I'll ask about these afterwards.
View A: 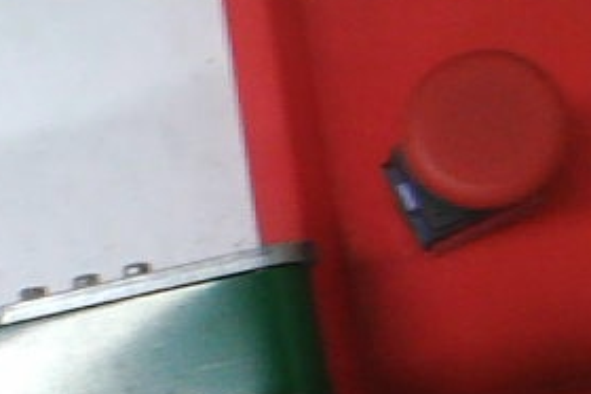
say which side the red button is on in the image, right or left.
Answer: right
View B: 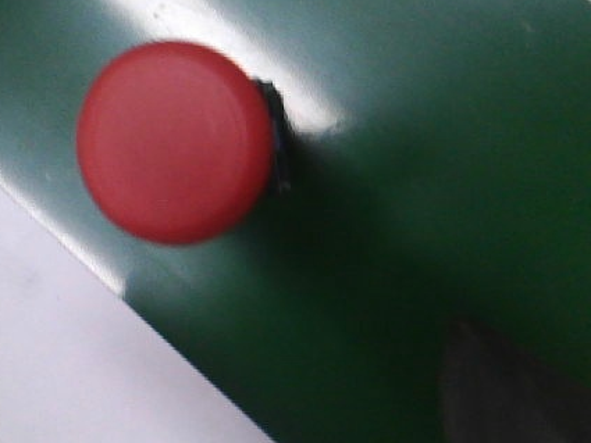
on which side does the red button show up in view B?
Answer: left
